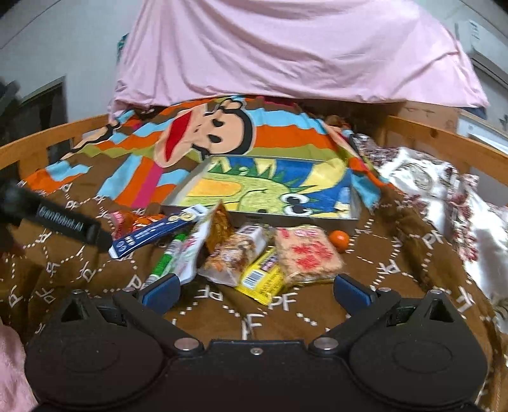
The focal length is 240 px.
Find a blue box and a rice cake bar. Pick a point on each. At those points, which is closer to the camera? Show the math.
Blue box: at (152, 234), depth ≈ 32.8 cm
Rice cake bar: at (306, 253), depth ≈ 29.0 cm
Comparison: 29.0 < 32.8
Closer to the camera: rice cake bar
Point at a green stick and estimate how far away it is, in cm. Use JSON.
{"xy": [165, 258], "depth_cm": 30.9}
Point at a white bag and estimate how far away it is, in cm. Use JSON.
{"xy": [192, 253], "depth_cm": 23.2}
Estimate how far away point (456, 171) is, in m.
0.331
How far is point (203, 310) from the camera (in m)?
0.239
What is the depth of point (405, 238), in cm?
30.3
